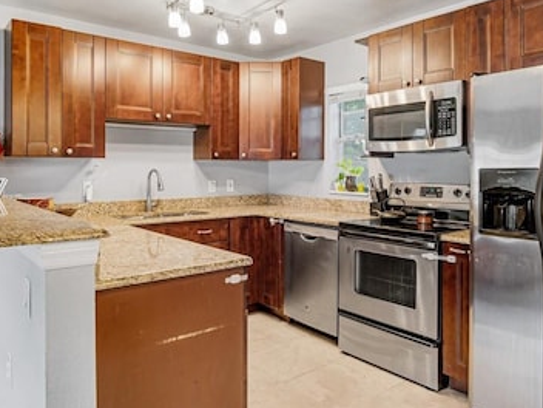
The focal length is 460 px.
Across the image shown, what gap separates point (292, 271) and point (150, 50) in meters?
2.22

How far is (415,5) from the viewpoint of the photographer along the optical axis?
10.8ft

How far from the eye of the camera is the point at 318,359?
3.32 m

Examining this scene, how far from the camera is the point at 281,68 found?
14.1 ft

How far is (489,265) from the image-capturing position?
2.33 m

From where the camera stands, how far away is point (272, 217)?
4038mm

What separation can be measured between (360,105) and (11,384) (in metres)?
3.28

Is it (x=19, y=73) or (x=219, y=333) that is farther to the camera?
(x=19, y=73)

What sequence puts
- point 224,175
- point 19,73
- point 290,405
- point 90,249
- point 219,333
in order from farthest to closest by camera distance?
point 224,175 > point 19,73 > point 290,405 > point 219,333 > point 90,249

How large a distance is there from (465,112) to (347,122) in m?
1.52

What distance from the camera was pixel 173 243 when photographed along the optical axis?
232 cm

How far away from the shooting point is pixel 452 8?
10.7 feet

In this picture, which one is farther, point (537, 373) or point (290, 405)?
point (290, 405)

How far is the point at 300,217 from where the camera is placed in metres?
3.78

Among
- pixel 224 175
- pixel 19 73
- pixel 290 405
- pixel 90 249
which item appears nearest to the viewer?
pixel 90 249

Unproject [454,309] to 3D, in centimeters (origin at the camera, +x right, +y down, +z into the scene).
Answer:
(108, 62, 270)

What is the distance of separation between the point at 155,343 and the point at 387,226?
6.23 feet

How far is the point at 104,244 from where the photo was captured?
87.9 inches

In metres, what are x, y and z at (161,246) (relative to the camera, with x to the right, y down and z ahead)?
(-0.52, 0.20, 2.20)

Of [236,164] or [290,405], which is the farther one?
[236,164]

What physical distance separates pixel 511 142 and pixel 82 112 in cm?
298

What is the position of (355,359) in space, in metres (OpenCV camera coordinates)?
(0.60, 1.10, 3.31)

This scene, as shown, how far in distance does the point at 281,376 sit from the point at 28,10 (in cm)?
328
